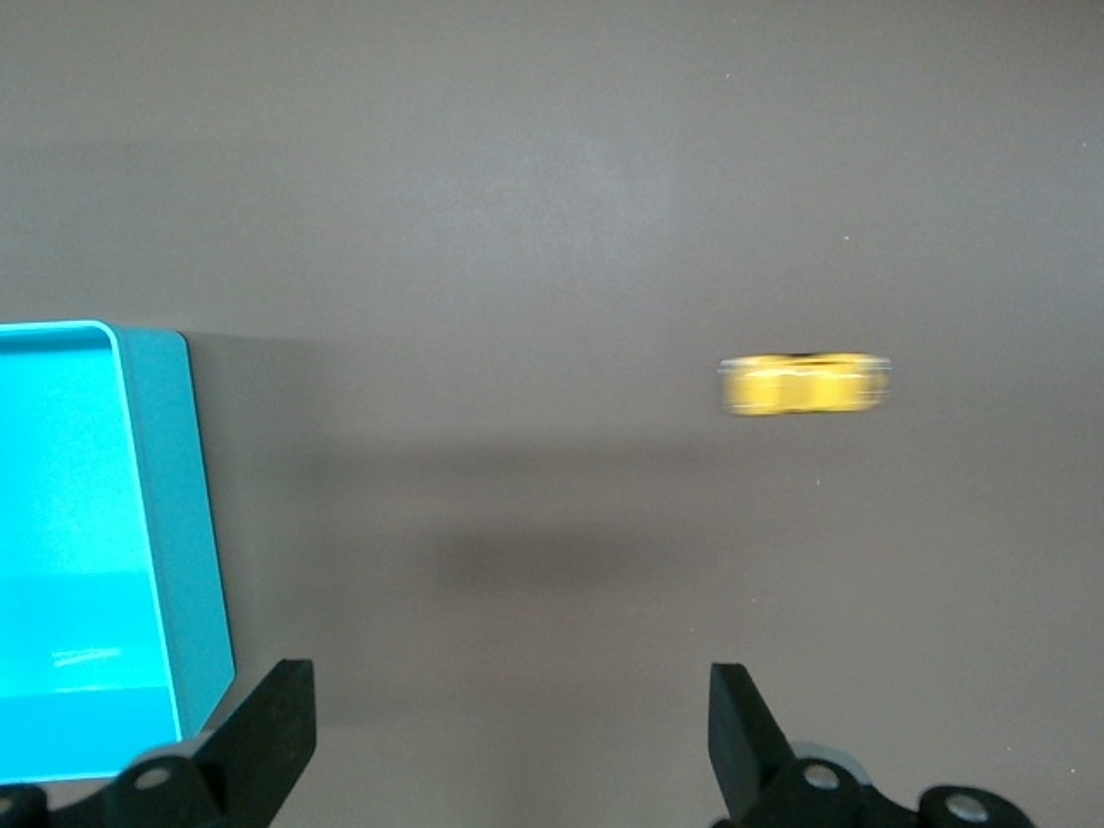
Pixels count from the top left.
<question>is the car at pixel <804, 382> thinner than 0.03m across</question>
<answer>No.</answer>
<question>how long is the thing, the car at pixel <804, 382>
Answer in m.</question>
<answer>0.136</answer>
<question>What's the camera's distance to the car at pixel <804, 382>? Answer in m.</question>
<answer>0.535</answer>
